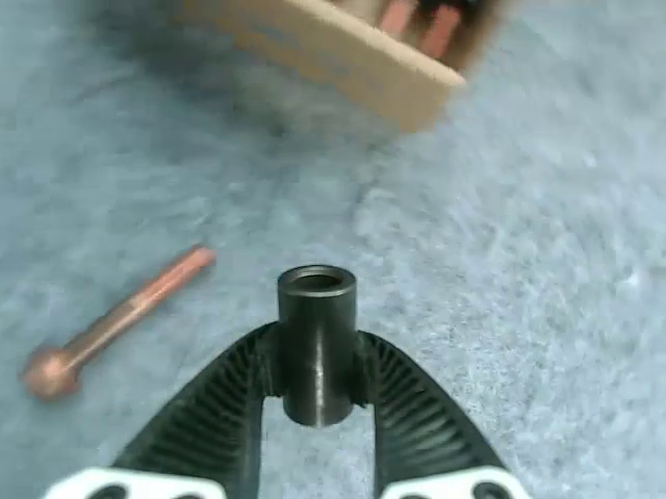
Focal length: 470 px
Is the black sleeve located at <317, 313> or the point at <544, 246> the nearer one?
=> black sleeve located at <317, 313>
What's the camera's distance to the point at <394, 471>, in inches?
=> 3.2
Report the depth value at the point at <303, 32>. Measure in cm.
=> 14.9
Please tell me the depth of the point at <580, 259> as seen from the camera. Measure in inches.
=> 7.5
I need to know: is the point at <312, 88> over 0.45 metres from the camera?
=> no
